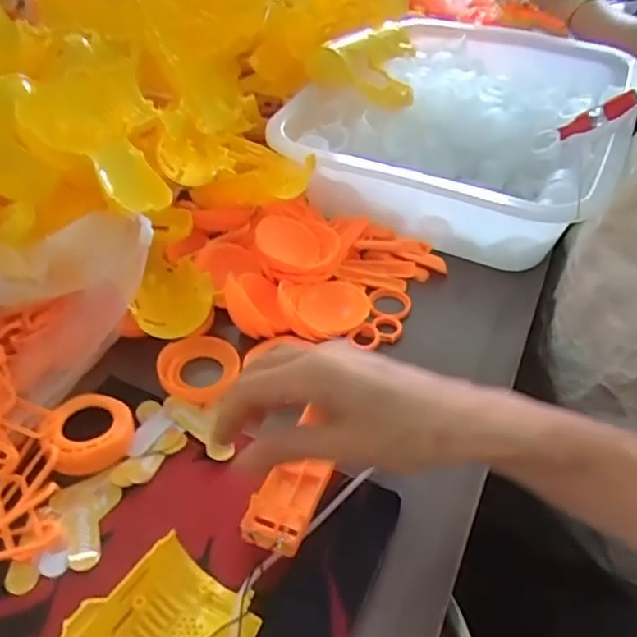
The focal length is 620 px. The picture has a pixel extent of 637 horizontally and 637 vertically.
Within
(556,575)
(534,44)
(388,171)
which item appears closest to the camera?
(556,575)

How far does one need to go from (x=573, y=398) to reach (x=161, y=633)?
340 mm

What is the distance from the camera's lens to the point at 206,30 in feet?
2.037

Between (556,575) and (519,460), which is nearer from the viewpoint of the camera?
(519,460)

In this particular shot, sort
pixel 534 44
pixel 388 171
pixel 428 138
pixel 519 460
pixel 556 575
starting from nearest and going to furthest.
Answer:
pixel 519 460, pixel 556 575, pixel 388 171, pixel 428 138, pixel 534 44

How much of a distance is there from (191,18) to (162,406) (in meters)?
0.390

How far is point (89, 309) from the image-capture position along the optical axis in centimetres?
45.0

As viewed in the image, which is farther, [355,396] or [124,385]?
[124,385]

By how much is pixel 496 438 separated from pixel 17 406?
306 mm

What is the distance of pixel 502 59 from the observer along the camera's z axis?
0.713 m

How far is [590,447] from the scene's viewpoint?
289mm

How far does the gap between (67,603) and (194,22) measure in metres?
0.512

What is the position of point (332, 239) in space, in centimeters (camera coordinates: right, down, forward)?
(1.1, -6.4, 50.6)

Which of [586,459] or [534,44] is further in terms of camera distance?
[534,44]

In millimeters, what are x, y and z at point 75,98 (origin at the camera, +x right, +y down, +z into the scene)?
(-179, -162, 460)

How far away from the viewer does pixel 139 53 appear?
0.596 metres

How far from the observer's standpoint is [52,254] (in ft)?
1.289

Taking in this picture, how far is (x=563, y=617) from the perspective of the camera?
0.428 m

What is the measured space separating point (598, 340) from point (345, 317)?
18.4 centimetres

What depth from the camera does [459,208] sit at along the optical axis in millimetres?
488

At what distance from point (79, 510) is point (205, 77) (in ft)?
1.327

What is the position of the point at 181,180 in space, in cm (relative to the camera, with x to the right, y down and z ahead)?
(-10.9, -11.1, 49.8)

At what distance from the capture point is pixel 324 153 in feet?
1.721
